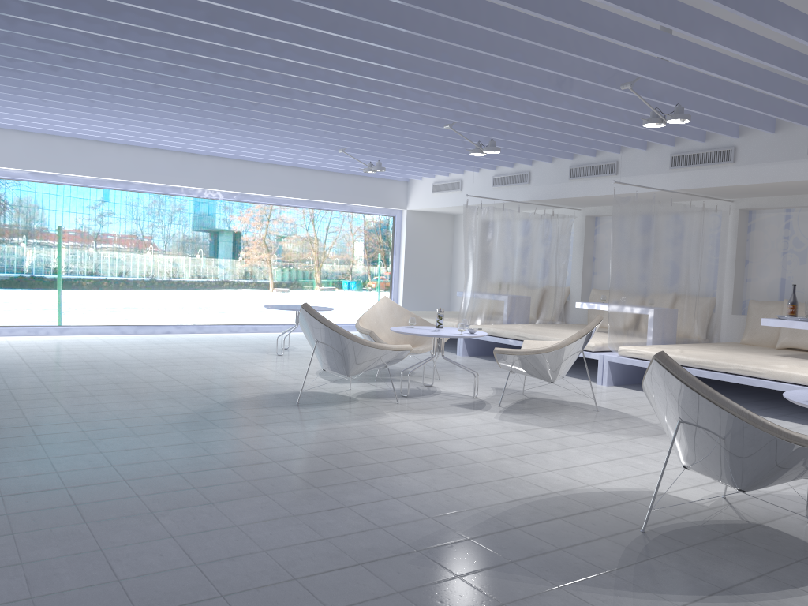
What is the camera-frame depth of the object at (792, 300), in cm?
632.2
